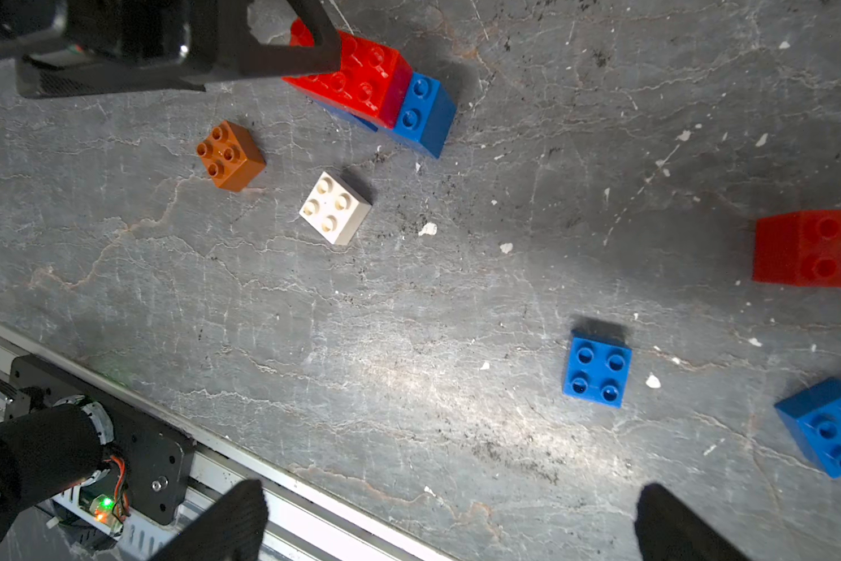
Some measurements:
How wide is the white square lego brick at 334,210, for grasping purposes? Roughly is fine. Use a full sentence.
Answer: Width-wise, the white square lego brick at 334,210 comes in at 4 cm.
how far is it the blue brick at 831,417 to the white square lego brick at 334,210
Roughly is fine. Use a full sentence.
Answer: The Euclidean distance from the blue brick at 831,417 to the white square lego brick at 334,210 measures 29 cm.
